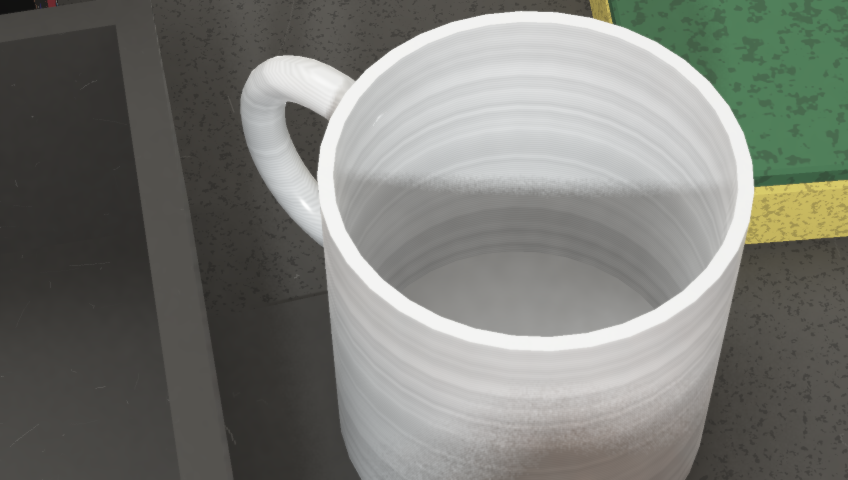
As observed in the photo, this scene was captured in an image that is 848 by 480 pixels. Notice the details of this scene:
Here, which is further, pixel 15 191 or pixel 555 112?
pixel 15 191

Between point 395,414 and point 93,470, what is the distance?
82mm

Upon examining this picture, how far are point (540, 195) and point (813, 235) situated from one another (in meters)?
0.072

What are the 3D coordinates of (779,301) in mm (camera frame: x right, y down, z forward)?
(85, 15, 432)

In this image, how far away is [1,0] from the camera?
1.373 feet

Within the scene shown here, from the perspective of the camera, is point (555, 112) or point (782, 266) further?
point (782, 266)

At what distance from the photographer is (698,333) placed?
34.2 cm

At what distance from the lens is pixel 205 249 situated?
1.453 feet

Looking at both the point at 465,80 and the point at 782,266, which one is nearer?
the point at 465,80

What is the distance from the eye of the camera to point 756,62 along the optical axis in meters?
0.438

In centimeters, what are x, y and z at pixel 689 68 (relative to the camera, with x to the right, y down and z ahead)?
(5.3, -3.5, 36.3)

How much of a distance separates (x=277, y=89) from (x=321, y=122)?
85 mm

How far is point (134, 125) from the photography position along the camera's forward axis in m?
0.368

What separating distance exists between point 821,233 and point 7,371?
0.648 feet

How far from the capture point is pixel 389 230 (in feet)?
1.328

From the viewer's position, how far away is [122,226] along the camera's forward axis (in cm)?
44.0

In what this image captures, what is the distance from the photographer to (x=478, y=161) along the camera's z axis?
40.5 cm

